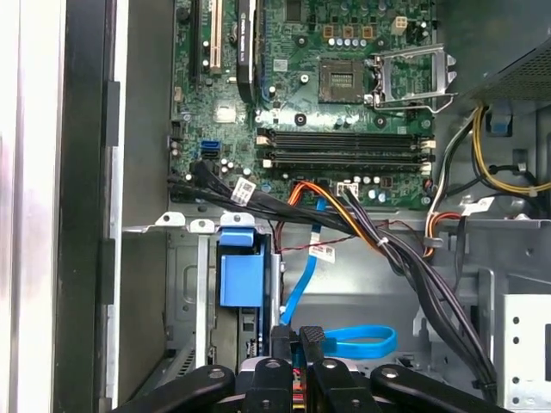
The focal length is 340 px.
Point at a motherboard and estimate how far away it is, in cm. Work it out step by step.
Position in the image: (276, 77)
Endpoints: (172, 104), (417, 104)
Size in the image = 417 − 172 = 245 px
Physical size ≈ 22.5 cm
Depth = focal length × physical size ÷ size in the image = 340 × 22.5 ÷ 245 = 31.2 cm
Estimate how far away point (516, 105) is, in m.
0.302
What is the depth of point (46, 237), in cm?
33.2
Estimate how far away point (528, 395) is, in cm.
16.9
